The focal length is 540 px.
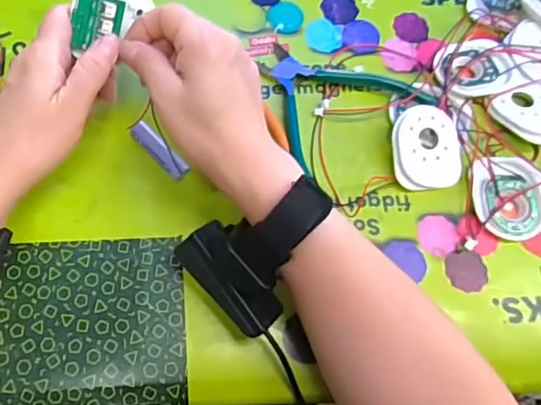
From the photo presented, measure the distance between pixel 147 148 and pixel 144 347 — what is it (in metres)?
0.132

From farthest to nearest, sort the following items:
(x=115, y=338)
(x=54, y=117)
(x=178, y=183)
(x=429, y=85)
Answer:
(x=429, y=85)
(x=178, y=183)
(x=115, y=338)
(x=54, y=117)

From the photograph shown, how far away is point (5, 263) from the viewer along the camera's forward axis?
0.338 meters

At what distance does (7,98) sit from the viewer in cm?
29.4

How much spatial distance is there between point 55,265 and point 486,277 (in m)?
0.284

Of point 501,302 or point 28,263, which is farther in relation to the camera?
point 501,302

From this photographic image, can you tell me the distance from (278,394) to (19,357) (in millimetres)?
160

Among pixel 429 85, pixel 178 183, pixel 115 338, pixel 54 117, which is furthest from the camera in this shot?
pixel 429 85

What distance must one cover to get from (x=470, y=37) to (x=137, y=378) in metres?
0.349

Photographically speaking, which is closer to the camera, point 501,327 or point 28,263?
point 28,263

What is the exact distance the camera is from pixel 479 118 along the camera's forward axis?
0.416 m

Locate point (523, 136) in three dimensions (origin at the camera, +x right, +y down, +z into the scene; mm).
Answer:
(177, -49, 416)

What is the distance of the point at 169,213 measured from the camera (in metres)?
0.365

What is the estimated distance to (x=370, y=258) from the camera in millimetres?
315

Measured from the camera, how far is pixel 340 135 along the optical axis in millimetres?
402

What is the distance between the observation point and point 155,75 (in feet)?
1.001

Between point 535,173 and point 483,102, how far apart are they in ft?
0.202

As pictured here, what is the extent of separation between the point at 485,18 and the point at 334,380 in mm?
302

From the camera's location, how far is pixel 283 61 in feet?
1.344

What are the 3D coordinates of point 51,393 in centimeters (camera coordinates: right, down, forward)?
(-13.3, 11.5, 32.1)

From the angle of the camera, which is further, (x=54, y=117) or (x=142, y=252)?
(x=142, y=252)

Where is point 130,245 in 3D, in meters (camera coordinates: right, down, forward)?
(-0.094, 0.029, 0.355)

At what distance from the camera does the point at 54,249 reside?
34.7 centimetres
